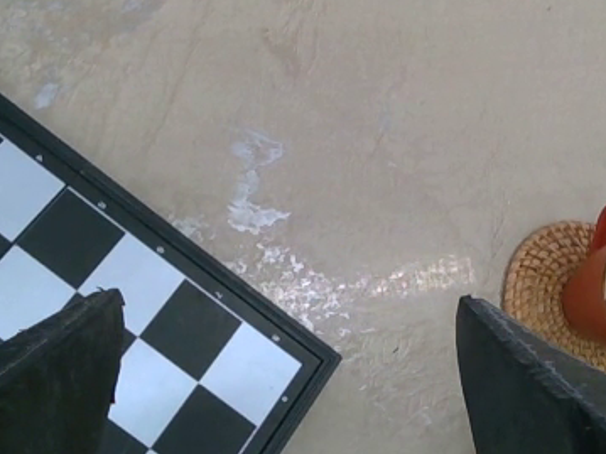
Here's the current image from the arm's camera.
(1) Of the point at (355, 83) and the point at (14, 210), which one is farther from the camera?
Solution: the point at (355, 83)
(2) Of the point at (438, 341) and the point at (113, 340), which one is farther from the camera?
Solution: the point at (438, 341)
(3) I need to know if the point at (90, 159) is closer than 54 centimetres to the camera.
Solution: yep
